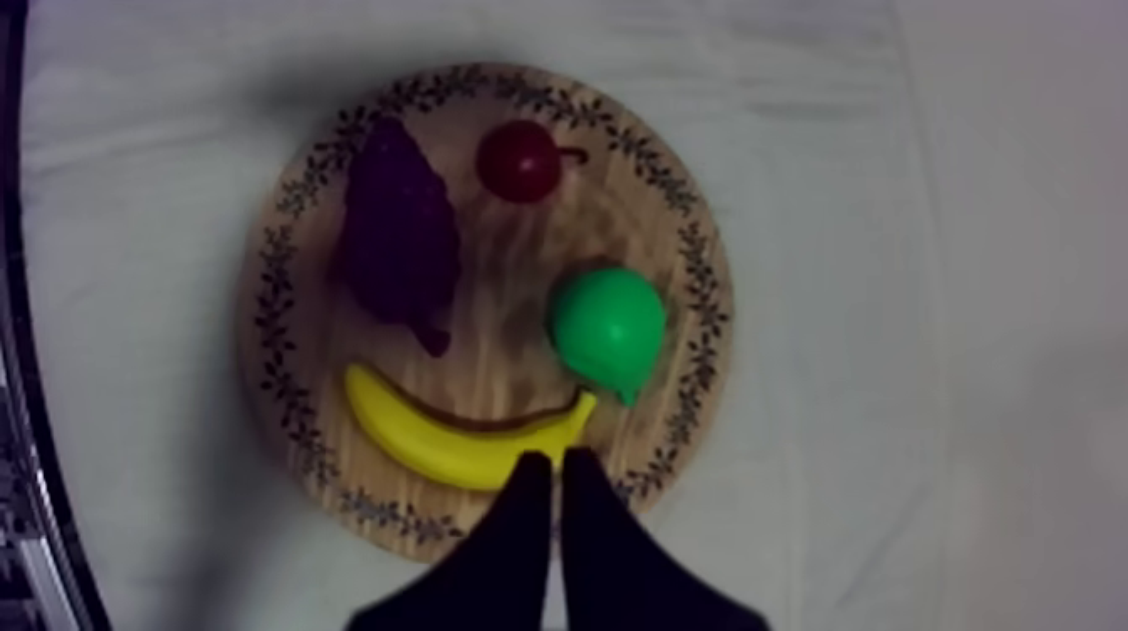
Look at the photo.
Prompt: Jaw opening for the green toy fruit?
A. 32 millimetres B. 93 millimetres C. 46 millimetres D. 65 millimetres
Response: D

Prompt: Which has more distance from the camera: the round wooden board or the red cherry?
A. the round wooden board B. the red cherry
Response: A

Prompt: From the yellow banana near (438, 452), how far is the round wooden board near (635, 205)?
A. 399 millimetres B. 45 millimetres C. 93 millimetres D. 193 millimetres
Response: D

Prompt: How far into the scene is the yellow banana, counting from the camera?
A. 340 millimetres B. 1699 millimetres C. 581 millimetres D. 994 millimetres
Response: A

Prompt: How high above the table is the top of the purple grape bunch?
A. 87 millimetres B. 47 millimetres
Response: B

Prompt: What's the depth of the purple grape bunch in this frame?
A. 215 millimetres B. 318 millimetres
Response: B

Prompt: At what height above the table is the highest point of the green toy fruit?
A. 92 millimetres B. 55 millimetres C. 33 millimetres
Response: B

